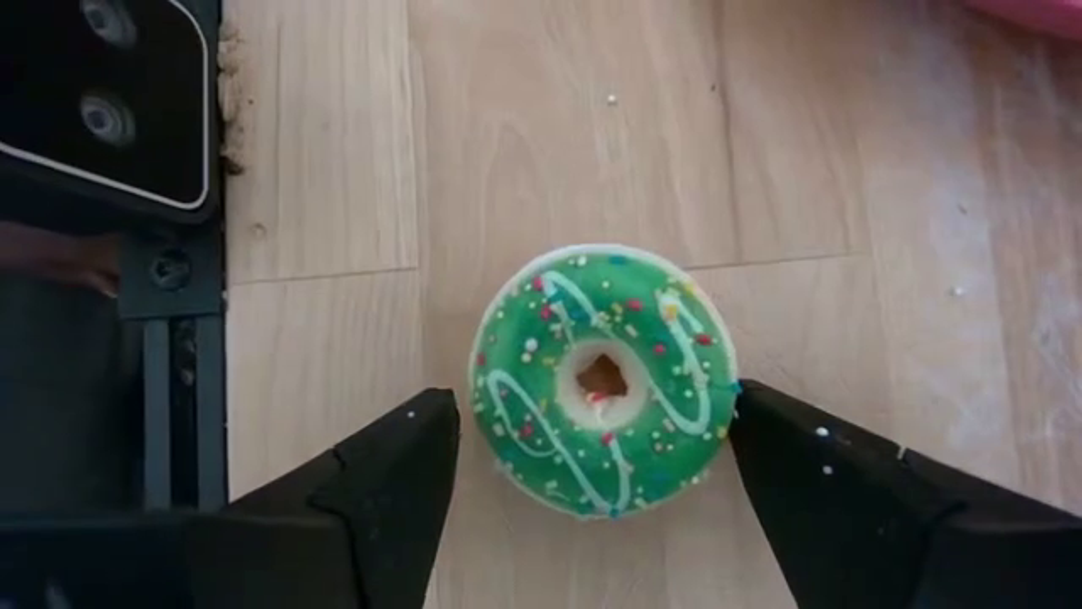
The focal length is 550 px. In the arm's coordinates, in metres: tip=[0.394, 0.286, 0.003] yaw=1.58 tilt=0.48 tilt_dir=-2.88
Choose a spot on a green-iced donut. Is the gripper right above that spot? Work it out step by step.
Green-iced donut: at (602, 379)
Spot straight below the gripper: (596, 399)
Gap right in the image ≈ 0.001 m
Gap up in the image ≈ 0.004 m
Image right, in the arm's axes = (cos(yaw), sin(yaw)) = (cos(1.58), sin(1.58)) = (-0.009, 1.000)
Image up, in the arm's axes = (-sin(yaw), cos(yaw)) = (-1.000, -0.009)
Move = gap right × image right + gap up × image up = 0.001 × (-0.009, 1.000) + 0.004 × (-1.000, -0.009) = (-0.004, 0.001) m
Target = tip + move = (0.394, 0.286) + (-0.004, 0.001) = (0.390, 0.287) m
Distance to move = √((-0.004)² + 0.001²) = 0.004 m
Lined up (within 0.02 m)? 0.004 < 0.02, so yes
